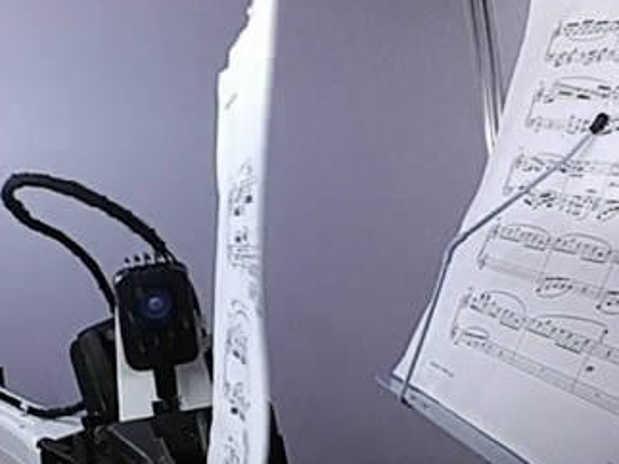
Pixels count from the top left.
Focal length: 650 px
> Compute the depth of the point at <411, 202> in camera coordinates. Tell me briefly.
95 centimeters or so.
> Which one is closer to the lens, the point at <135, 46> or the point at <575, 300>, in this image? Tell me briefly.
I'd say the point at <575, 300>.
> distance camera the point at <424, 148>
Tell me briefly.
It's 96 centimeters away.
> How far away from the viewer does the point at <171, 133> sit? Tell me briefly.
Looks like 81 centimeters.
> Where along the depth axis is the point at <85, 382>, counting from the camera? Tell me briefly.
Around 38 centimeters.
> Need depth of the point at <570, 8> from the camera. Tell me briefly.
Around 38 centimeters.
